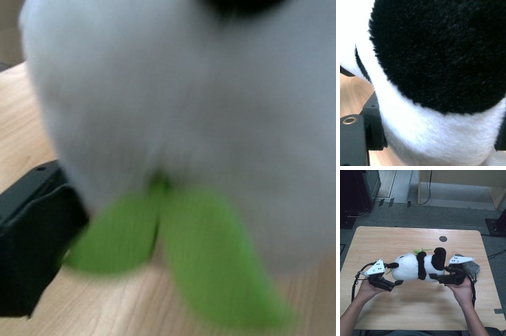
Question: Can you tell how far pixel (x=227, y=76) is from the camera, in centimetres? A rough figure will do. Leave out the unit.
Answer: 6

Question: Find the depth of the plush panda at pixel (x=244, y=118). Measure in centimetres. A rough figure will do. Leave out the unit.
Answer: 6

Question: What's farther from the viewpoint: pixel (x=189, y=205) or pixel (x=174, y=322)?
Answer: pixel (x=174, y=322)

